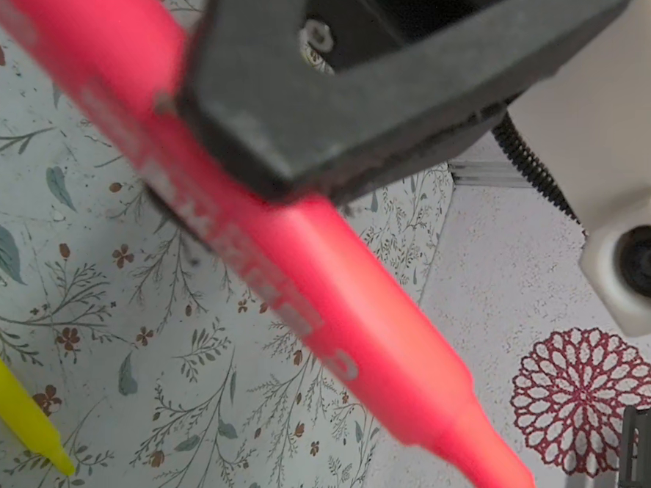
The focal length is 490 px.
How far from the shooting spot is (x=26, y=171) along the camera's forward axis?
33.4 cm

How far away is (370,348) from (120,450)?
365 millimetres

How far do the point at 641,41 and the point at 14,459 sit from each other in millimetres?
368

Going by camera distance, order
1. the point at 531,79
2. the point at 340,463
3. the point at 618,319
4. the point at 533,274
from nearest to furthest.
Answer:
the point at 531,79 < the point at 618,319 < the point at 340,463 < the point at 533,274

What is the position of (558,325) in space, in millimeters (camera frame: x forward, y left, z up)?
(692, -358, -116)

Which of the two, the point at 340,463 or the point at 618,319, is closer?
the point at 618,319

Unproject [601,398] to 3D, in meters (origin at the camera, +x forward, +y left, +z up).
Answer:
(0.603, -0.382, -0.203)

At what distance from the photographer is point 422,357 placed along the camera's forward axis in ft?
0.216

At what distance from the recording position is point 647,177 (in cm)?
11.2

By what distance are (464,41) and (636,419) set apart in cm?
57.2

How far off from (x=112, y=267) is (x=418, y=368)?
13.41 inches

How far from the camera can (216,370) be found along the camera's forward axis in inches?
17.58

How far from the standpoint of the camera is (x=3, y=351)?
1.066ft

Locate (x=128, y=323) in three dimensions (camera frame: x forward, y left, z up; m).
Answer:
(0.382, 0.126, -0.053)

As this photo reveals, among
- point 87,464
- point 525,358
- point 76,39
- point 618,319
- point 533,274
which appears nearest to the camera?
point 76,39

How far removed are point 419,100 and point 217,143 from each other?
26 millimetres

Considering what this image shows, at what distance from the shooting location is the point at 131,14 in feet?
0.205

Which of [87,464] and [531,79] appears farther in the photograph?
[87,464]

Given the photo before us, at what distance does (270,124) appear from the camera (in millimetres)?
59

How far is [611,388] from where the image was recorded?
0.603 metres

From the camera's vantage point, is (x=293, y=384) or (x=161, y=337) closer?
(x=161, y=337)

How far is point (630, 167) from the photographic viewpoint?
114 millimetres

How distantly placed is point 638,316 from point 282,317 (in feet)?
0.328
